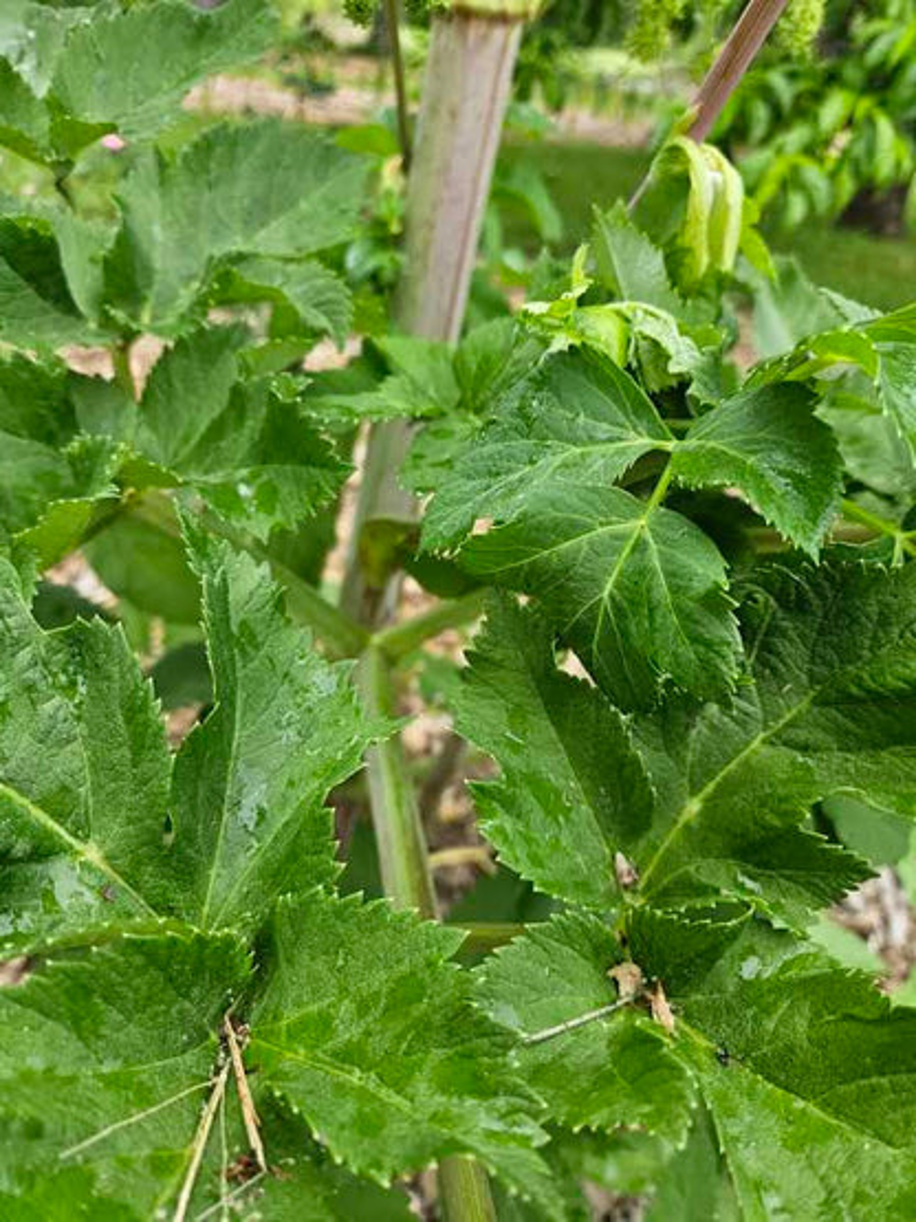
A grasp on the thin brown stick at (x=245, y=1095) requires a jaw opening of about 3 millimetres.
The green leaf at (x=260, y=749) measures 50 millimetres across.
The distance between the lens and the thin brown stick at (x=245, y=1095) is 452 millimetres.
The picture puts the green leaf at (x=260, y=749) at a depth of 508 millimetres.
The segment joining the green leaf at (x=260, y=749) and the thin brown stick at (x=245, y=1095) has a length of 99 millimetres.
